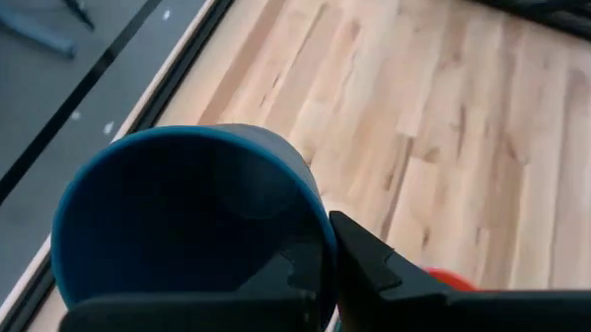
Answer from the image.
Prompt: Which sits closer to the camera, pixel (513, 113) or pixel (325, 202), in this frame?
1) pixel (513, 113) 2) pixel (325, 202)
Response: 2) pixel (325, 202)

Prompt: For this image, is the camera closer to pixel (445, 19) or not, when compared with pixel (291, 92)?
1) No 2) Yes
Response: 1) No

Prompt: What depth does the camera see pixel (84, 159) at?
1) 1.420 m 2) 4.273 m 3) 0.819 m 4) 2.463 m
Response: 1) 1.420 m

